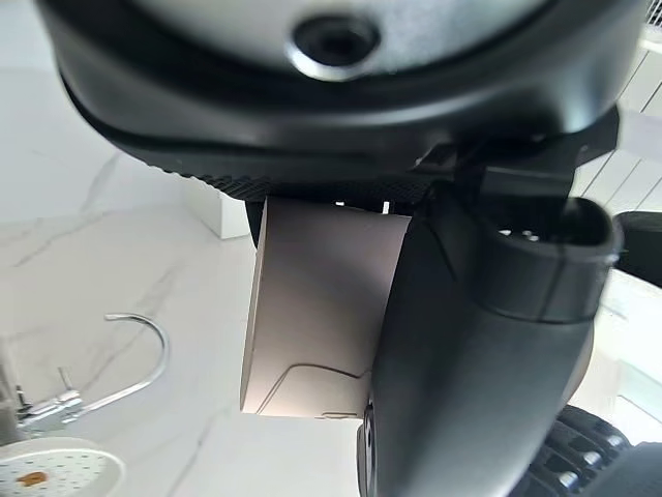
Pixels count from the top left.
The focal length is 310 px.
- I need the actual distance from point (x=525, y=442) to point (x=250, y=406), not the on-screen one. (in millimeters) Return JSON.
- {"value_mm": 72}
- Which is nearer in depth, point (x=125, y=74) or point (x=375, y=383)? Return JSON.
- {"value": "point (x=125, y=74)"}
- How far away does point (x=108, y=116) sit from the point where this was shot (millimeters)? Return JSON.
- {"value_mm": 54}
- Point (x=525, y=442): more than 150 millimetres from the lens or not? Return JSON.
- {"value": false}
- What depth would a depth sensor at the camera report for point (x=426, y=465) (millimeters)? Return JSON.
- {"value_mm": 68}
